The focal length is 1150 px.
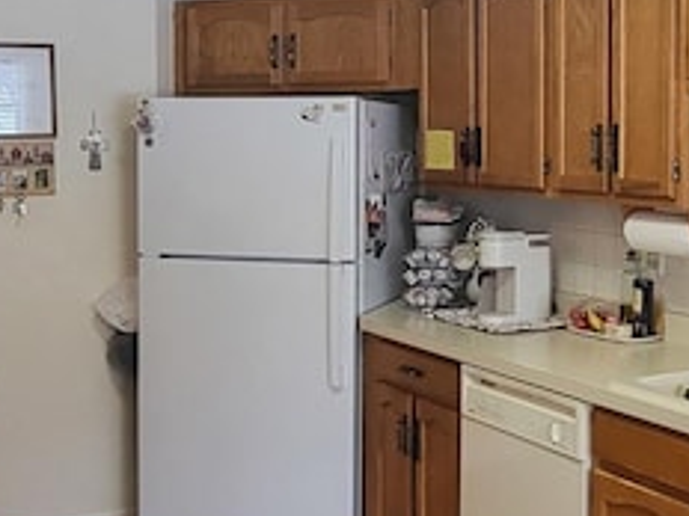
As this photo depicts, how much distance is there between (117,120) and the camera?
4.35m

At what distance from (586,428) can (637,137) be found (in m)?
0.79

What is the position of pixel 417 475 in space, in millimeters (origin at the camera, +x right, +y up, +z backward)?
(237, -691, -3698)

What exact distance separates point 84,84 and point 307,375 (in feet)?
4.49

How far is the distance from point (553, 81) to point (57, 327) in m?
2.11

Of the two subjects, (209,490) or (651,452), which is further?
(209,490)

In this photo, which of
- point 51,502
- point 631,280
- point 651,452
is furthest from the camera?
point 51,502

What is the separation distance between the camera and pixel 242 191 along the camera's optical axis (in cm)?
398

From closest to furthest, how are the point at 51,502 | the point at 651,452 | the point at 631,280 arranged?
the point at 651,452, the point at 631,280, the point at 51,502

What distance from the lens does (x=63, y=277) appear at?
4349 millimetres

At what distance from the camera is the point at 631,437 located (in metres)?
2.73

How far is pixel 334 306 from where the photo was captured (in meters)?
3.91

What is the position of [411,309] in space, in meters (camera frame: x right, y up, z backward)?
(0.24, -0.18, -4.02)

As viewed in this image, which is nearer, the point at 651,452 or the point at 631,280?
the point at 651,452

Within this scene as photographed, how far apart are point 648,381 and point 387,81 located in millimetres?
1669

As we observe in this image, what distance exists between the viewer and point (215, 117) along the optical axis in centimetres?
400

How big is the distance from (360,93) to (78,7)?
1082 mm

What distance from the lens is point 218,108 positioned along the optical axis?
3996mm

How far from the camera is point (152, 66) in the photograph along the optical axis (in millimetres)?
4373

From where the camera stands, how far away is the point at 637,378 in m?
2.89

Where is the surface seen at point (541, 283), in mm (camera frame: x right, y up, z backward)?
(654, -82, -3760)

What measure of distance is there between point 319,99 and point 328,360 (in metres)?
0.89
